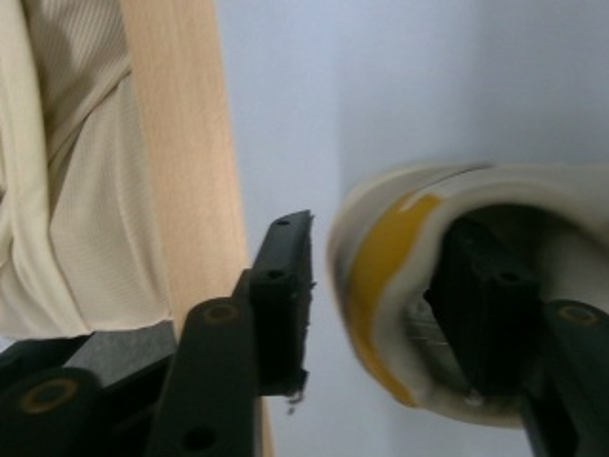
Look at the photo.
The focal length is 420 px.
| the point at (324, 197) depth | 14 cm |
| more distant of the point at (132, 99) / the point at (474, 42) | the point at (132, 99) |
| the point at (522, 120) compared to the point at (501, 305), nearer | the point at (501, 305) |
| distance camera to the point at (219, 42) | 14 cm |
| distance from the point at (219, 42) to the point at (364, 59) | 5 cm |
| lens-to-point at (364, 59) distance | 13 cm |
